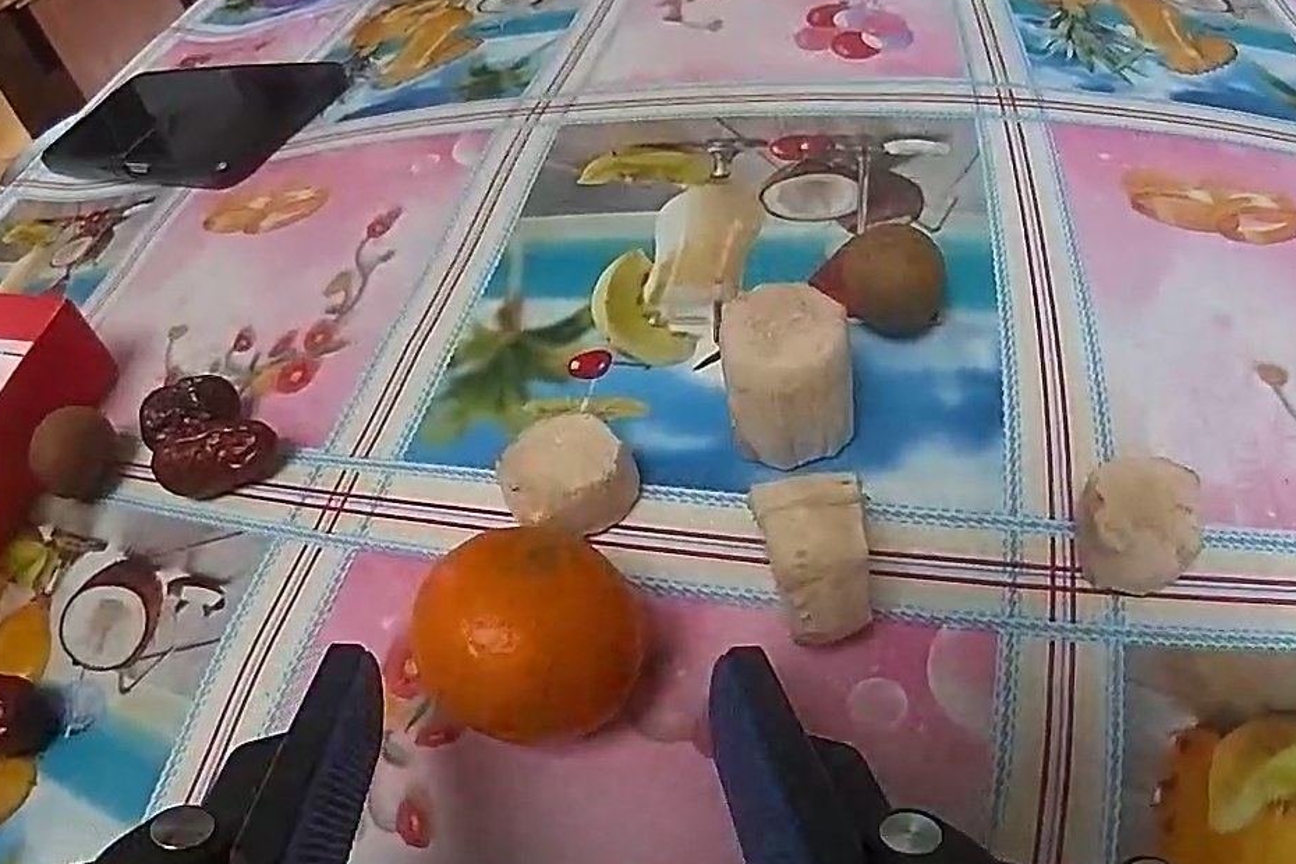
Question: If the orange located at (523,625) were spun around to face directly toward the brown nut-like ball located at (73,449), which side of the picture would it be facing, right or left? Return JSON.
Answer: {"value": "left"}

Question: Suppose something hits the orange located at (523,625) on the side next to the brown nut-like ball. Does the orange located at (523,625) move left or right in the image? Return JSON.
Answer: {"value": "right"}

